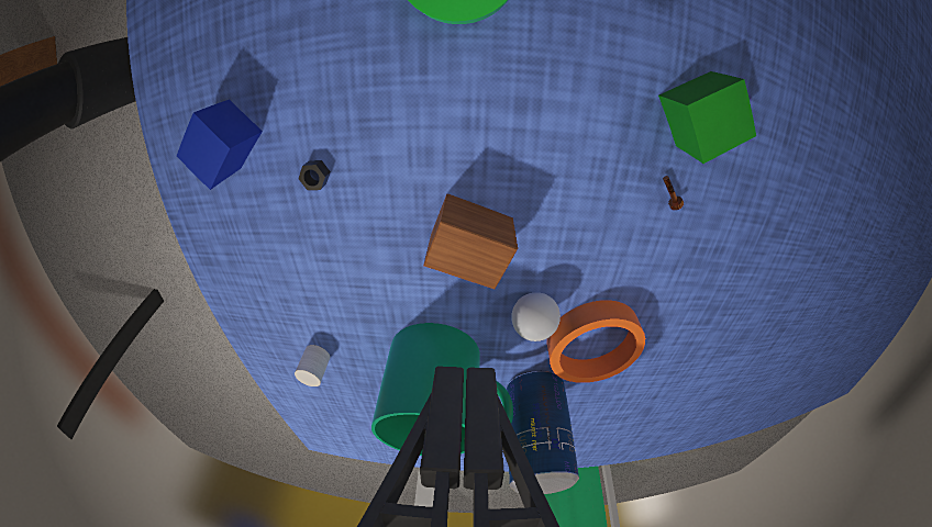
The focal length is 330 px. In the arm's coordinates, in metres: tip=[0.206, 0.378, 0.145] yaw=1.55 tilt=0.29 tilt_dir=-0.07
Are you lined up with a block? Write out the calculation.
Block: at (472, 242)
Spot straight below the gripper: (474, 185)
Offset right in the picture ≈ -0.001 m
Offset up in the picture ≈ -0.020 m
Picture right, in the arm's axes = (cos(yaw), sin(yaw)) = (cos(1.55), sin(1.55)) = (0.021, 1.000)
Picture up, in the arm's axes = (-sin(yaw), cos(yaw)) = (-1.000, 0.021)
Move = offset right * picture right + offset up * picture up = -0.001 * (0.021, 1.000) + (-0.020) * (-1.000, 0.021) = (0.020, -0.001) m
New position = tip + move = (0.206, 0.378) + (0.020, -0.001) = (0.226, 0.377) m
Length of the move = sqrt(0.020^2 + (-0.001)^2) = 0.02002 m
Lined up (within 0.02 m)? 0.02002 >= 0.02, so no
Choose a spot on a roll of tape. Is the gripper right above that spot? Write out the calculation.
Roll of tape: at (586, 322)
Spot straight below the gripper: (474, 185)
Offset right in the picture ≈ 0.098 m
Offset up in the picture ≈ -0.106 m
Picture right, in the arm's axes = (cos(yaw), sin(yaw)) = (cos(1.55), sin(1.55)) = (0.021, 1.000)
Picture up, in the arm's axes = (-sin(yaw), cos(yaw)) = (-1.000, 0.021)
Move = offset right * picture right + offset up * picture up = 0.098 * (0.021, 1.000) + (-0.106) * (-1.000, 0.021) = (0.108, 0.096) m
New position = tip + move = (0.206, 0.378) + (0.108, 0.096) = (0.314, 0.474) m
Length of the move = sqrt(0.108^2 + 0.096^2) = 0.144 m
Lined up (within 0.02 m)? 0.144 >= 0.02, so no
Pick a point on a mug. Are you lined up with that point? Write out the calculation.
Mug: at (418, 377)
Spot straight below the gripper: (474, 185)
Offset right in the picture ≈ -0.038 m
Offset up in the picture ≈ -0.135 m
Picture right, in the arm's axes = (cos(yaw), sin(yaw)) = (cos(1.55), sin(1.55)) = (0.021, 1.000)
Picture up, in the arm's axes = (-sin(yaw), cos(yaw)) = (-1.000, 0.021)
Move = offset right * picture right + offset up * picture up = -0.038 * (0.021, 1.000) + (-0.135) * (-1.000, 0.021) = (0.134, -0.041) m
New position = tip + move = (0.206, 0.378) + (0.134, -0.041) = (0.340, 0.337) m
Length of the move = sqrt(0.134^2 + (-0.041)^2) = 0.140 m
Lined up (within 0.02 m)? 0.140 >= 0.02, so no
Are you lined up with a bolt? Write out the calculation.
Bolt: at (674, 198)
Spot straight below the gripper: (474, 185)
Offset right in the picture ≈ 0.147 m
Offset up in the picture ≈ 0.007 m (as if seen from straight overhead; perspective puts the point's pixel below the landing spot)
Picture right, in the arm's axes = (cos(yaw), sin(yaw)) = (cos(1.55), sin(1.55)) = (0.021, 1.000)
Picture up, in the arm's axes = (-sin(yaw), cos(yaw)) = (-1.000, 0.021)
Move = offset right * picture right + offset up * picture up = 0.147 * (0.021, 1.000) + 0.007 * (-1.000, 0.021) = (-0.004, 0.147) m
New position = tip + move = (0.206, 0.378) + (-0.004, 0.147) = (0.202, 0.525) m
Length of the move = sqrt((-0.004)^2 + 0.147^2) = 0.147 m
Lined up (within 0.02 m)? 0.147 >= 0.02, so no
